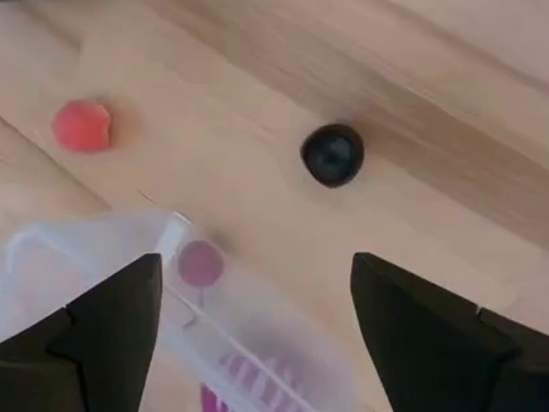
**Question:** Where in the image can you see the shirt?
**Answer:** shirt not visible

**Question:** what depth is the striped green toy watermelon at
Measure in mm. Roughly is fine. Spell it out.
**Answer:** not in the image

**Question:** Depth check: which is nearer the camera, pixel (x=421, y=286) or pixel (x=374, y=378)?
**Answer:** pixel (x=421, y=286)

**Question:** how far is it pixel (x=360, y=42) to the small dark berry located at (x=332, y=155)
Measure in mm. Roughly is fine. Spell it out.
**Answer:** forty-seven millimetres

